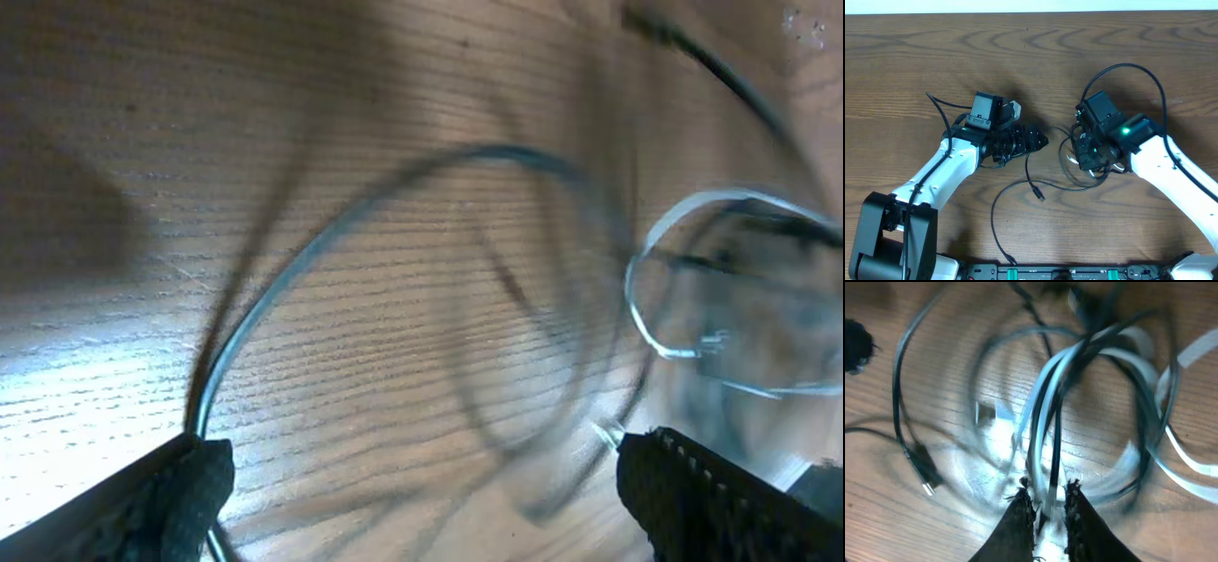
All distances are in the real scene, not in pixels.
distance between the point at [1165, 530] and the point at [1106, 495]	57 millimetres
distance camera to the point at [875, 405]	226 millimetres
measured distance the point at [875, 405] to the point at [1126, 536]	246 millimetres
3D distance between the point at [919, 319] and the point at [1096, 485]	193 millimetres
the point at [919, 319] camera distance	198 millimetres
